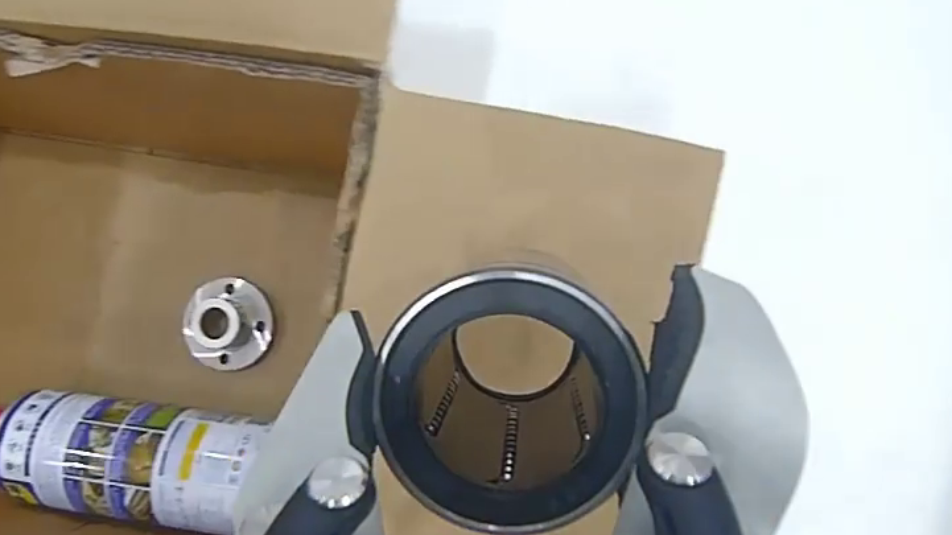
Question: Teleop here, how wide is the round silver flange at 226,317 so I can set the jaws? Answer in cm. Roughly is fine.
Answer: about 5 centimeters

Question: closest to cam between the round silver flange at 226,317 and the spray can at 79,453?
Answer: the spray can

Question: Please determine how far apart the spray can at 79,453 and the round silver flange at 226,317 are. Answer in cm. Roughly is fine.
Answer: about 11 centimeters

